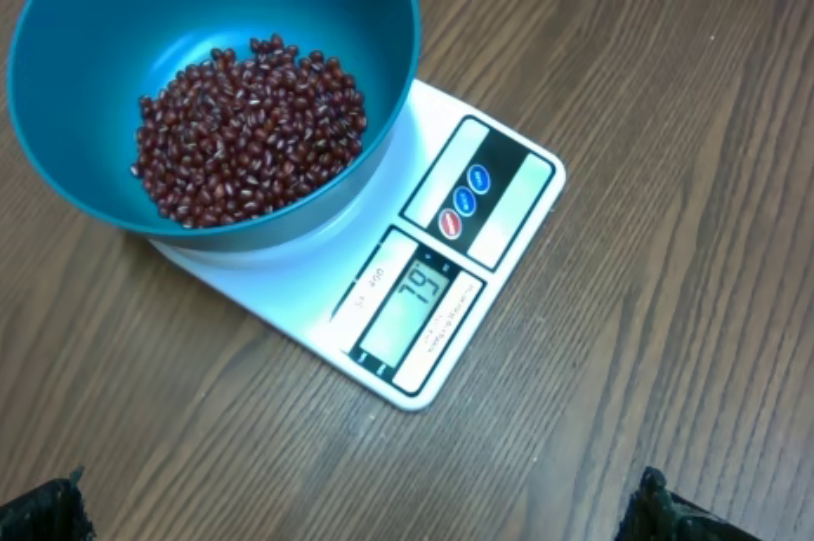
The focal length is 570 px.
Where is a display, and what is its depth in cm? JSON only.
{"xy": [419, 292], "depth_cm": 27.6}
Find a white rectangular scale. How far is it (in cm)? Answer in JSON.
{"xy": [375, 288], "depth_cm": 27.6}
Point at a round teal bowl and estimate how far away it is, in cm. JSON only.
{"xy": [103, 51], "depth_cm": 26.7}
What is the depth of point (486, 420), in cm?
27.5
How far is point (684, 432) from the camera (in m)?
0.267
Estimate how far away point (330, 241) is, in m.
0.281
